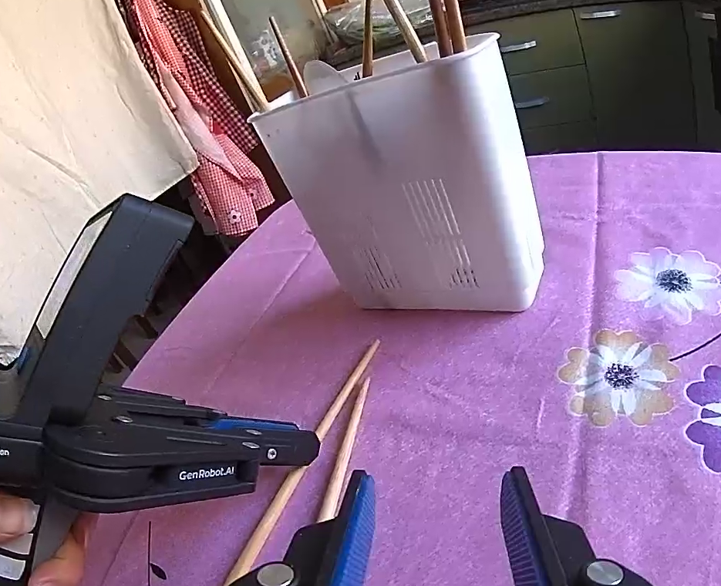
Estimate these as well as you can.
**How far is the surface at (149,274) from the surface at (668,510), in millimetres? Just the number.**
217

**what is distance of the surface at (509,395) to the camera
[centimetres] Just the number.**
23.3

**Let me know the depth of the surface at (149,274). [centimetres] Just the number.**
15.0

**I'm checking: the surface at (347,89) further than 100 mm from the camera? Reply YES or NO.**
YES

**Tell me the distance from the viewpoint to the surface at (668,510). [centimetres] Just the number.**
14.8

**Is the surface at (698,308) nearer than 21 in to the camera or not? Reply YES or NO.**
YES

